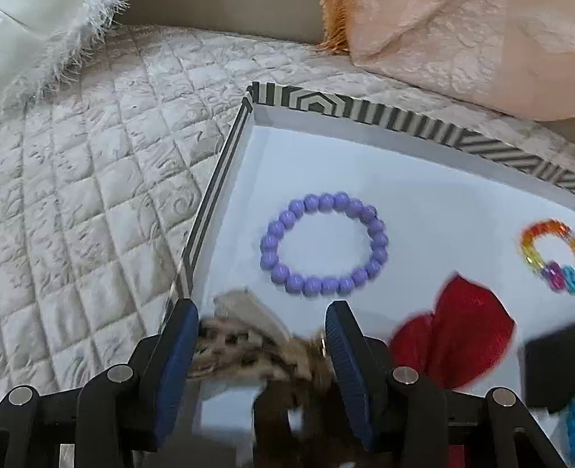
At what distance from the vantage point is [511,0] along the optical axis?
200 millimetres

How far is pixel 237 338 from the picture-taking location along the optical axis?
131mm

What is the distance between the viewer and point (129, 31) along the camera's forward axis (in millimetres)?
318

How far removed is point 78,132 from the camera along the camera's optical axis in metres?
0.227

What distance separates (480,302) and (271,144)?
16.0cm

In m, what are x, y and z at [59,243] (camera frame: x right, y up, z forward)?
(-0.144, -0.006, 0.185)

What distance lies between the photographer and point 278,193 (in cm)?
20.8

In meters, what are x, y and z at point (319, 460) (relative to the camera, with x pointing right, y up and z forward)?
(0.015, -0.090, 0.116)

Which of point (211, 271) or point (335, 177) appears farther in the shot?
point (335, 177)

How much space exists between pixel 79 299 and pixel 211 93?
18.4 centimetres

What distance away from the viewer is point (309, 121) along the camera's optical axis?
22.5 cm

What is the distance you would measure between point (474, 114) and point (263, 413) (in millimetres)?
300

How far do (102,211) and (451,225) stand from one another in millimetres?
226

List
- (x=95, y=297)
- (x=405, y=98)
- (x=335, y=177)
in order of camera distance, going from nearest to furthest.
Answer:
(x=95, y=297) < (x=335, y=177) < (x=405, y=98)

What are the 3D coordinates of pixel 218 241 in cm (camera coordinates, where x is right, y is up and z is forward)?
(-3.8, -0.4, 18.9)

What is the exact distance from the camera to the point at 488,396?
0.228 feet

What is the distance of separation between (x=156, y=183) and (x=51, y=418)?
175 millimetres

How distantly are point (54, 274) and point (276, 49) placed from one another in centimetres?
28.0

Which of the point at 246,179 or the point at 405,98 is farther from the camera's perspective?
the point at 405,98

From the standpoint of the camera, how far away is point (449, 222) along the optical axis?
20.9 cm

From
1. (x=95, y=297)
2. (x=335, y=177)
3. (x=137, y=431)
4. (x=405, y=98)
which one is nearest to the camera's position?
(x=137, y=431)

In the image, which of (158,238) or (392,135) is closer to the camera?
(158,238)

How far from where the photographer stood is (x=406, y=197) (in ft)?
0.705
